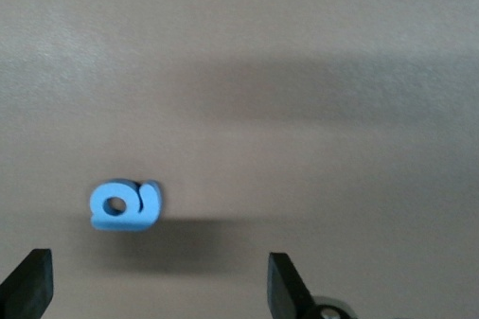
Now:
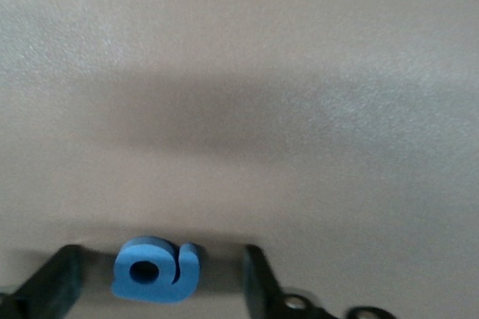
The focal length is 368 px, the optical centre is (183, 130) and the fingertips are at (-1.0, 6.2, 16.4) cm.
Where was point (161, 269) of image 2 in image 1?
[127, 203]
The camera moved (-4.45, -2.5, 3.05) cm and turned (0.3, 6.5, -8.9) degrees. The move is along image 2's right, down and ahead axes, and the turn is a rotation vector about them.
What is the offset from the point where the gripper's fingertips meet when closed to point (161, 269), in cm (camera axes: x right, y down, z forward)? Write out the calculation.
In image 1: (127, 203)
Lens distortion: small
Without the rotation = (127, 203) rotated by (-0.3, -6.5, 8.9) degrees = (72, 194)
Shift in x = 72 - 161 = -89 px
Pixels from centre = 72 - 183 = -111 px
Depth = (focal length * move right - pixels from centre * move ahead) / shift = (368 * (-4.45) - (-111) * 3.05) / (-89) = (-1637.6 - (-338.55)) / (-89) = -1299.05 / (-89) = 14.6 cm
Right of the camera = (x - centre x) * depth / focal length = (161 - 183) * 14.6 / 368 = -0.9 cm
Down from the camera = (y - centre y) * depth / focal length = (269 - 130) * 14.6 / 368 = 5.5 cm
From the fingertips = (right, down, depth) - fingertips = (-0.9, 5.5, 14.6) - (-1.0, 6.2, 16.4) = (0.1, -0.7, -1.8) cm
Would the fingertips close on that exact spot? yes
